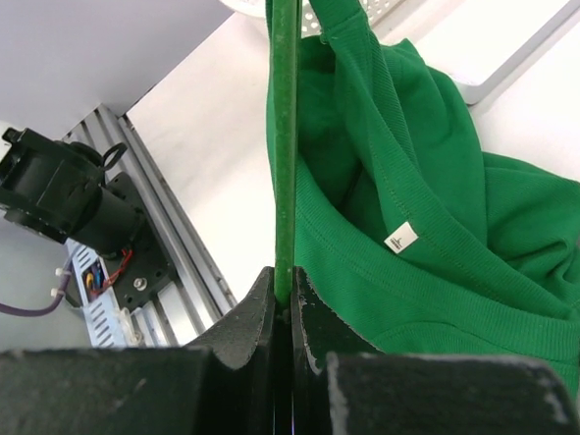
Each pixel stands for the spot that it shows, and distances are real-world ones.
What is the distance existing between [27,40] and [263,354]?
0.656m

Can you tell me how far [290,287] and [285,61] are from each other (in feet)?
0.214

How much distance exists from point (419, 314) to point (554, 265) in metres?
0.081

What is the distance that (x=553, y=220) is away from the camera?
0.228 meters

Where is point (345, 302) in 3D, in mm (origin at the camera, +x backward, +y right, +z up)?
(-262, 38, -58)

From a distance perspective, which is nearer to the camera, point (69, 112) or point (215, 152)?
point (215, 152)

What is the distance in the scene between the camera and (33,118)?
0.606 meters

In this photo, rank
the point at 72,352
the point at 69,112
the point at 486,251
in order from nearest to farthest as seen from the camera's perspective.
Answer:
the point at 72,352 < the point at 486,251 < the point at 69,112

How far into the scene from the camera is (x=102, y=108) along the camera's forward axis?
2.082 feet

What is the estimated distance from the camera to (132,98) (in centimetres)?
65.8

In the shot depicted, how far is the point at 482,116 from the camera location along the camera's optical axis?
0.321m

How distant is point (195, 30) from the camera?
64.4 centimetres

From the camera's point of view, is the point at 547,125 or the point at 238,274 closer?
the point at 547,125

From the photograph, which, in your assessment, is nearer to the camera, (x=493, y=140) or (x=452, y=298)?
(x=452, y=298)

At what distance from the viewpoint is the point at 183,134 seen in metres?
0.507

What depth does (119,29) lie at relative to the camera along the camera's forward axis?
59.3cm

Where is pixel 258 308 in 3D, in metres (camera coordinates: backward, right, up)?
(-0.102, -0.008, -0.024)

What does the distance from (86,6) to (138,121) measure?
0.173 m

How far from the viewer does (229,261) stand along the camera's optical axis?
1.215ft

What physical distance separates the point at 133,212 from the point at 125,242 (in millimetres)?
36

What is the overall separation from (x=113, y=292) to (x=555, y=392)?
0.441 metres

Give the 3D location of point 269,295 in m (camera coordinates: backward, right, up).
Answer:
(-0.114, -0.006, -0.023)

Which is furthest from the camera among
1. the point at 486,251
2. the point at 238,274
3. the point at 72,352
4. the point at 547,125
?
the point at 238,274
